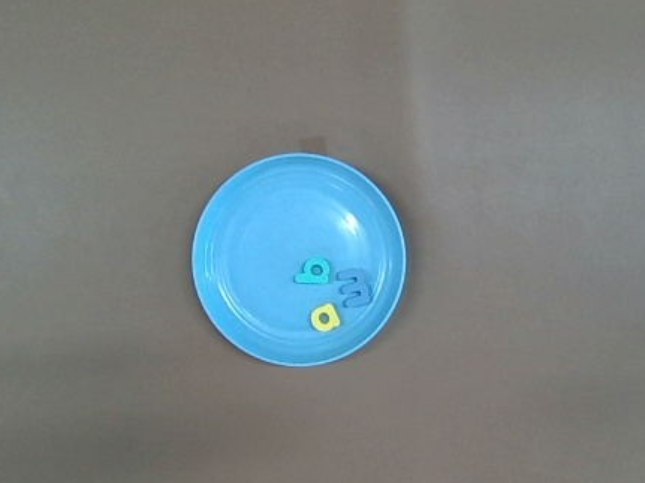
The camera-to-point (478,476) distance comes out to 563 mm.
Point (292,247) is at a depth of 559 mm.
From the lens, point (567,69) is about 562 mm away.
